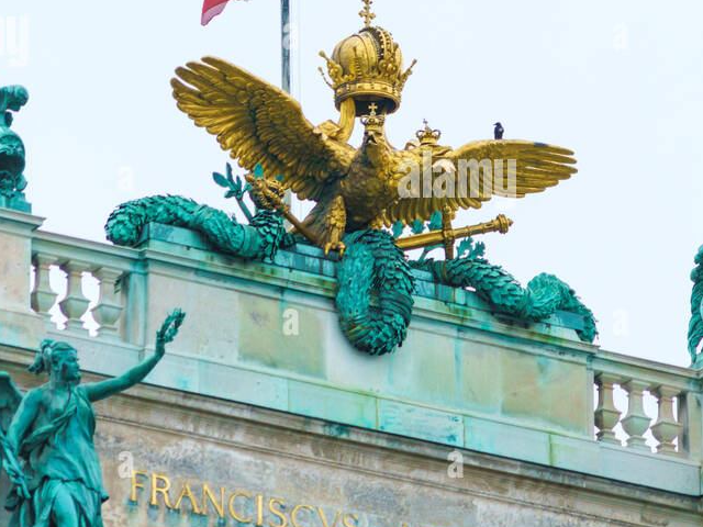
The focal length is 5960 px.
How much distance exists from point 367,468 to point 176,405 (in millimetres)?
1764

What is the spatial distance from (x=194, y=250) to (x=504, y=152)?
3206 millimetres

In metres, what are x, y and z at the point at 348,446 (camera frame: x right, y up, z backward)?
(-0.02, -1.46, -47.61)

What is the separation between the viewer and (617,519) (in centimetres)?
4873

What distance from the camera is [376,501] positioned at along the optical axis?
47640 mm

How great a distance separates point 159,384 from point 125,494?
3.18ft

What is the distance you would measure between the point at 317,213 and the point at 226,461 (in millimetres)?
2679

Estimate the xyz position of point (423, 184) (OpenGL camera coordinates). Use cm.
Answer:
(59, 64, -4887)

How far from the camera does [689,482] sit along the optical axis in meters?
49.1

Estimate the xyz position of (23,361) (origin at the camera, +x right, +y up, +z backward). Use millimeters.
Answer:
(-2548, -764, -46370)

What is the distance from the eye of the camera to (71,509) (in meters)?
45.0

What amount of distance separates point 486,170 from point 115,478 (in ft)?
15.8

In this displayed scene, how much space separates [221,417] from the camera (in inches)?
1855

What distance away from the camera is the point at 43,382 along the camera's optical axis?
4649cm

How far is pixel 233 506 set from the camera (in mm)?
46941

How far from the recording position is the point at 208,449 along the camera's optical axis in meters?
47.0

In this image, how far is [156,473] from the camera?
153 feet

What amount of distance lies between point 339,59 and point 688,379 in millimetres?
3961
